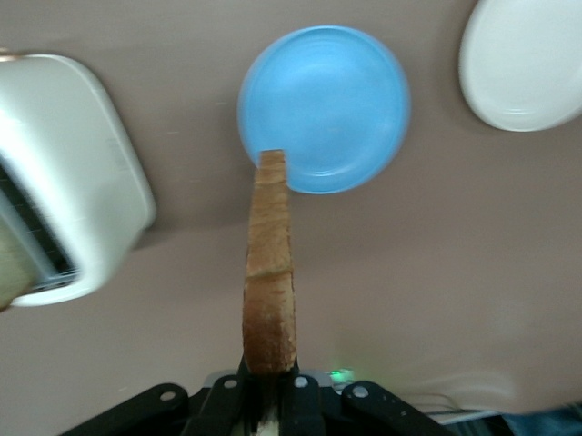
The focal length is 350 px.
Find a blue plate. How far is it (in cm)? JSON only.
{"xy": [324, 97], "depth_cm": 43.0}
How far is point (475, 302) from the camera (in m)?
0.62
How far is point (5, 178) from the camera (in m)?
0.31
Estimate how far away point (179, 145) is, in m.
0.45
